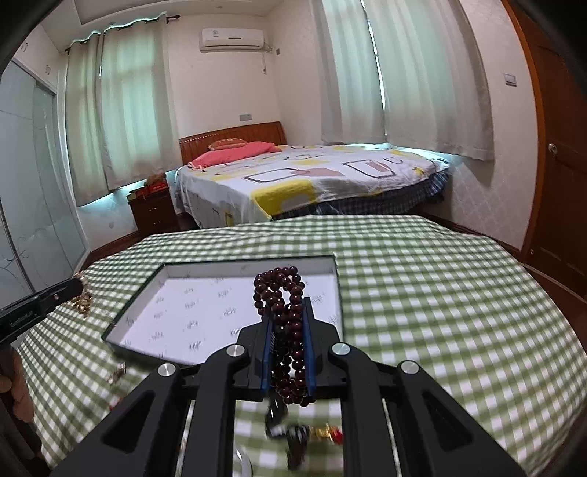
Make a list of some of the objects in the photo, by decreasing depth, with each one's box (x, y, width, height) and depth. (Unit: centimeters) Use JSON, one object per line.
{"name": "red pillow", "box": [208, 138, 40, 12], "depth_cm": 211.0}
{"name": "red pillow", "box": [190, 142, 91, 27], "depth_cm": 199.2}
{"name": "brown wooden nightstand", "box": [129, 188, 51, 49], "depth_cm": 193.3}
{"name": "bed", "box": [176, 122, 273, 106], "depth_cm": 70.9}
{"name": "white rectangular tray", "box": [102, 256, 241, 108], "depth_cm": 31.2}
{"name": "gold and red trinket", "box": [309, 424, 34, 21], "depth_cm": 14.2}

